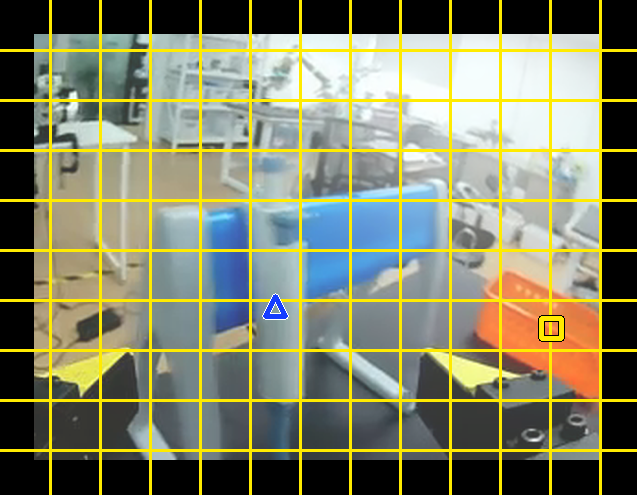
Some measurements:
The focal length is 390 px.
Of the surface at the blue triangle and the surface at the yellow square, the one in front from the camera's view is the surface at the blue triangle.
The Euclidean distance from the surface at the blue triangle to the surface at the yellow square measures fifty-one centimetres.
